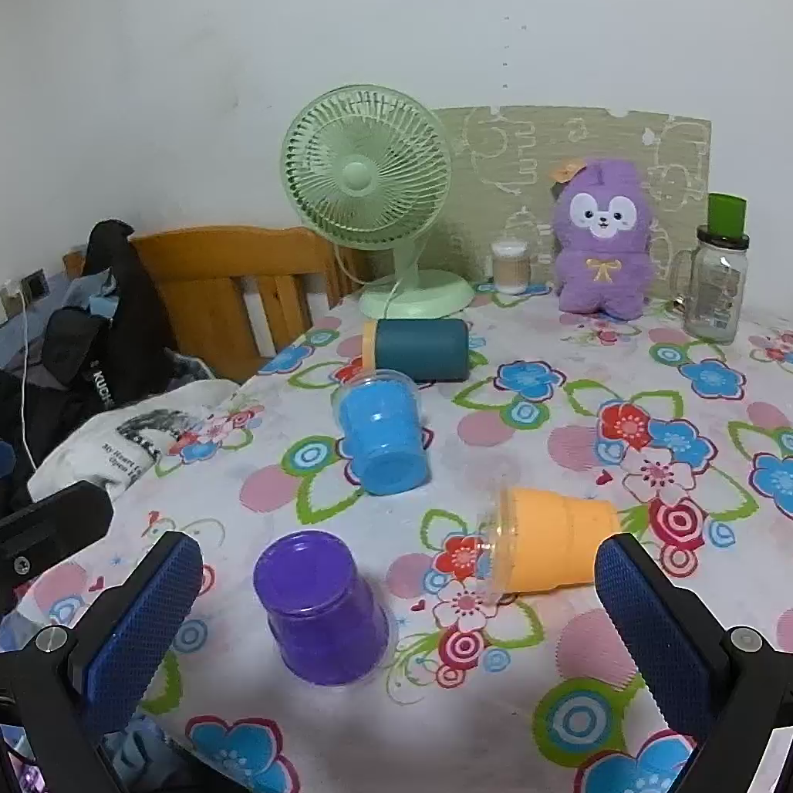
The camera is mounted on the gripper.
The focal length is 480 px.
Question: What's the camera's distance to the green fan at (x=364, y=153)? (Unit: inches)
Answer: Roughly 19.8 inches.

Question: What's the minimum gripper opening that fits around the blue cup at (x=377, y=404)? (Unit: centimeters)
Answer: Maybe 6.2 centimeters.

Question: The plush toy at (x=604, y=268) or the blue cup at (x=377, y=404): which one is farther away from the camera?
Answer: The plush toy is the farther one.

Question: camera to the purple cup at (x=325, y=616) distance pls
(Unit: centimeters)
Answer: About 21.0 centimeters.

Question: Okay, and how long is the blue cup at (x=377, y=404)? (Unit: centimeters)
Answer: That's around 10.0 centimeters.

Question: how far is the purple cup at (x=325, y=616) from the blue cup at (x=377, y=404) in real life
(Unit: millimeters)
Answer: About 194 millimeters, straight-line.

